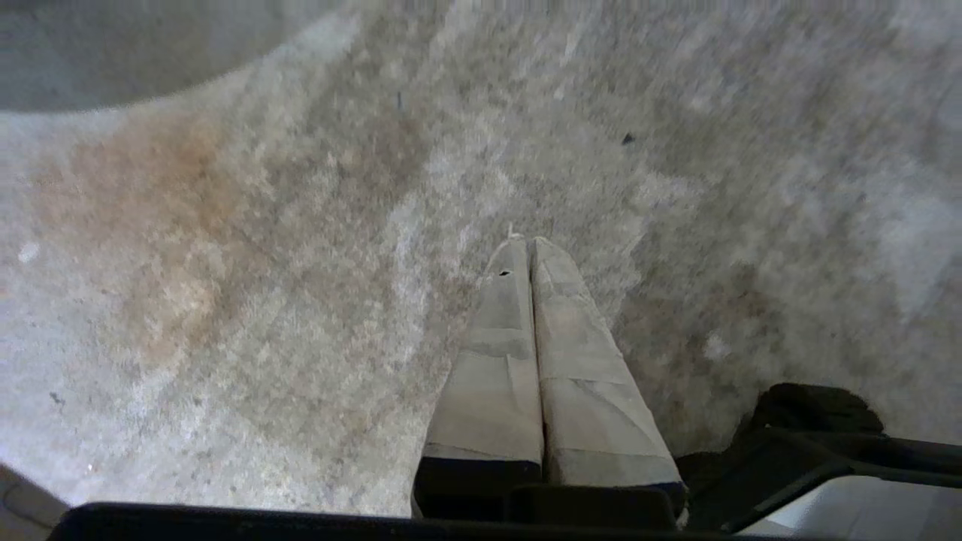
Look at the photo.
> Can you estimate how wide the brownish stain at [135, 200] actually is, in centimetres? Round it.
It measures about 20 cm.
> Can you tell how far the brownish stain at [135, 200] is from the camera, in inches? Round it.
Its depth is about 21 in.
